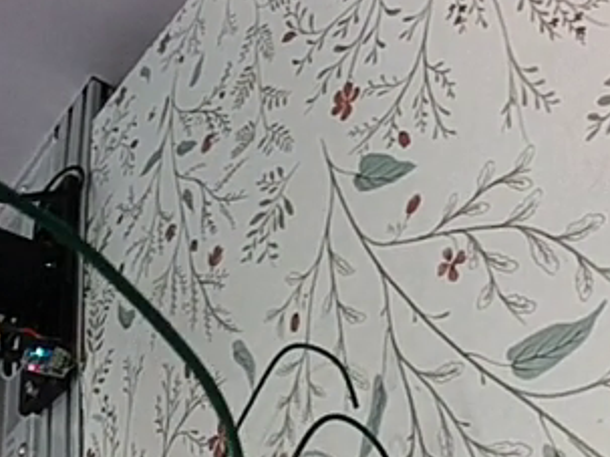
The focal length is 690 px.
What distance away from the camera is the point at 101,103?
2.004 feet

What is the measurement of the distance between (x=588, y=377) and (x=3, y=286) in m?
0.397

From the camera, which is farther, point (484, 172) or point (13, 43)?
point (13, 43)

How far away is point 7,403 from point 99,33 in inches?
13.35

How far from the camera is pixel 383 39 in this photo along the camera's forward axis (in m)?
0.306

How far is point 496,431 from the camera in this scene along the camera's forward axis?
0.199 metres

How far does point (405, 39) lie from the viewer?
0.965 ft

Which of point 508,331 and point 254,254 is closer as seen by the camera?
point 508,331

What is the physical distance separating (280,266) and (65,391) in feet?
0.707

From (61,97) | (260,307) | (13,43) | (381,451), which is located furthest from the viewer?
(61,97)

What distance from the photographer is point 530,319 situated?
0.669 ft

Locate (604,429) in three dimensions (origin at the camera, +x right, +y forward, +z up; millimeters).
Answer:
(83, 173, -56)

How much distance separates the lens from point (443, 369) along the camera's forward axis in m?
0.223

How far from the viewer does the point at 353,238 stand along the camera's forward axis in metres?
0.278

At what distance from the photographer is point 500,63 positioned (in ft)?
0.811

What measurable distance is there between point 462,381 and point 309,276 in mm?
94

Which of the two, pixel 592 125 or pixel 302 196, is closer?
pixel 592 125

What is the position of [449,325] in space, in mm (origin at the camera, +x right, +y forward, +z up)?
(49, 227, -33)

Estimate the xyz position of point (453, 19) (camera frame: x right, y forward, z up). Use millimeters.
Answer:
(63, 273, 86)

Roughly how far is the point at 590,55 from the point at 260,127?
18.9 cm

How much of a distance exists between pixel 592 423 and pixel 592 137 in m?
0.088

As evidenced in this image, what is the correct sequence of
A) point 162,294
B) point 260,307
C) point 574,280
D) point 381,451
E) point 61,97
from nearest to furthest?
1. point 574,280
2. point 381,451
3. point 260,307
4. point 162,294
5. point 61,97

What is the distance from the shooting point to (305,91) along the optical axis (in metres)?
0.341
